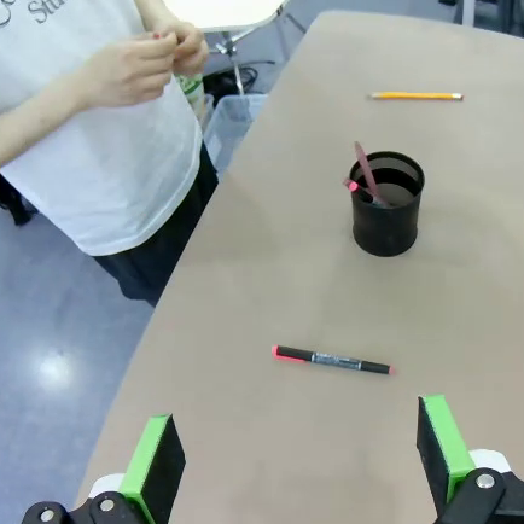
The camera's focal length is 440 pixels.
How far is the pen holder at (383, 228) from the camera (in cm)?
52.9
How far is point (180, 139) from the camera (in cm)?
72.2
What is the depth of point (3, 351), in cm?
173.9
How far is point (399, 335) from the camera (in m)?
0.49
